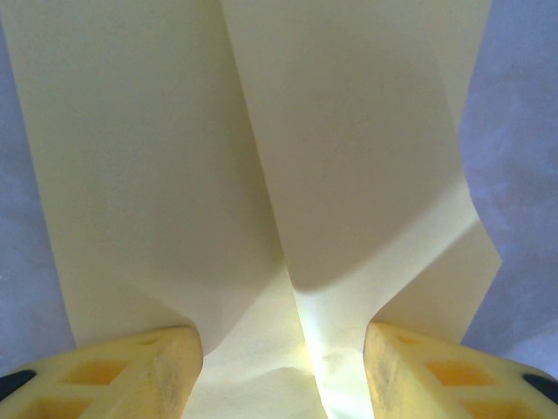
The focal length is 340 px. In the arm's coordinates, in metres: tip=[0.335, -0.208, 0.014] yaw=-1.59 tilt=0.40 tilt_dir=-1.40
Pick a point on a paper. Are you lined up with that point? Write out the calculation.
Paper: at (163, 213)
Going straight down, the gripper lands at: (271, 329)
Offset right in the picture: about -0.025 m
Offset up in the picture: about 0.039 m
Picture right, in the arm's axes = (cos(yaw), sin(yaw)) = (cos(-1.59), sin(-1.59)) = (-0.019, -1.000)
Picture up, in the arm's axes = (-sin(yaw), cos(yaw)) = (1.000, -0.019)
Move = offset right * picture right + offset up * picture up = -0.025 * (-0.019, -1.000) + 0.039 * (1.000, -0.019) = (0.039, 0.024) m
New position = tip + move = (0.335, -0.208) + (0.039, 0.024) = (0.374, -0.184) m
Distance to move = sqrt(0.039^2 + 0.024^2) = 0.046 m
Lined up (within 0.02 m)? 0.046 >= 0.02, so no
